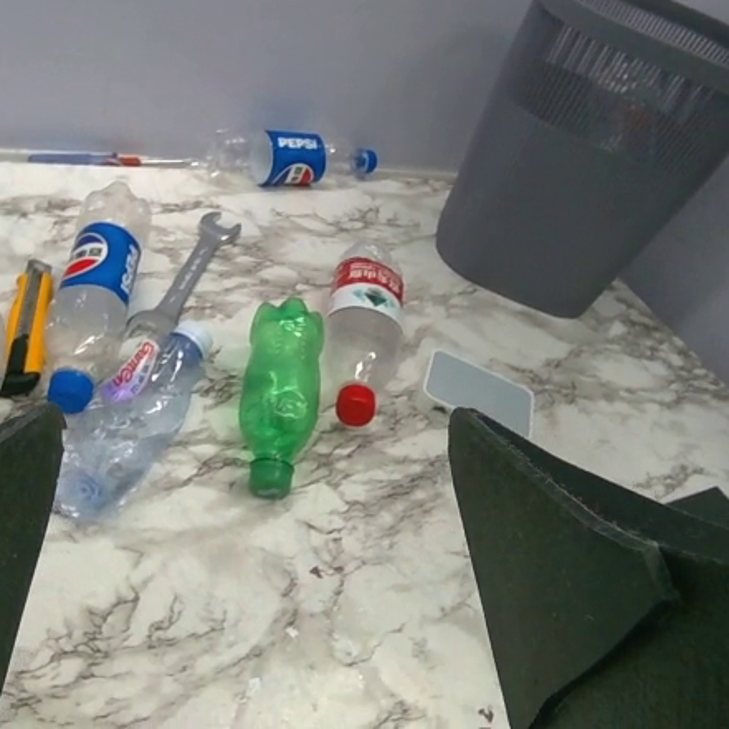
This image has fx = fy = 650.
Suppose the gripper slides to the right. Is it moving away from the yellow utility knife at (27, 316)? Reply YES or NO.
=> YES
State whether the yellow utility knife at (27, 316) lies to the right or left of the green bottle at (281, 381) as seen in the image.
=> left
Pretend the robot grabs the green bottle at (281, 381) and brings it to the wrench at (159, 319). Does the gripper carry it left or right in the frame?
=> left
